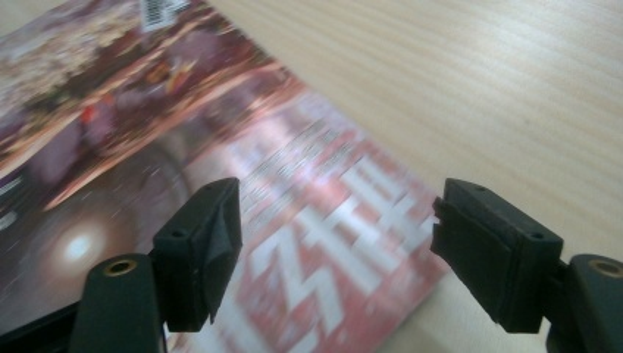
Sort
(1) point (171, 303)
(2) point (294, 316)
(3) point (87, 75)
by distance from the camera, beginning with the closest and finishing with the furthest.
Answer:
1. (1) point (171, 303)
2. (2) point (294, 316)
3. (3) point (87, 75)

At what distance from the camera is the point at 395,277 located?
11.7 cm

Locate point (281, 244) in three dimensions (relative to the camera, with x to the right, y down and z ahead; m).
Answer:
(-0.011, 0.026, 0.122)

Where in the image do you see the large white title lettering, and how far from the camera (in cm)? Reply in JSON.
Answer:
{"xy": [344, 221], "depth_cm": 12.6}

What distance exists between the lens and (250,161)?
138 mm

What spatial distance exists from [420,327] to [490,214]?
58 mm

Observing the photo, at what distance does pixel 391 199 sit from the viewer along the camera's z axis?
0.13 meters

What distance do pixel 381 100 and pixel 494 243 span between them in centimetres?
9.5

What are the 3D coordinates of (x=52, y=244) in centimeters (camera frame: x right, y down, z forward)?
(-10.5, 2.8, 12.8)

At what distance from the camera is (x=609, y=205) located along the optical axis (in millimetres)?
127

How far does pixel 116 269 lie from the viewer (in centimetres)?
6.2

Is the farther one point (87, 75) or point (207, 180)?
point (87, 75)

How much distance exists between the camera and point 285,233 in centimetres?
12.4

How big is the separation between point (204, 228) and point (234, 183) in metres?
0.03

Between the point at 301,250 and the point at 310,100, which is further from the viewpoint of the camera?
the point at 310,100

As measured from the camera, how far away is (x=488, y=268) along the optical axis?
0.243 feet

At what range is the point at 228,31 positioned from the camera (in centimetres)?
17.5

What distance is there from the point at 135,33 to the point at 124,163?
88mm
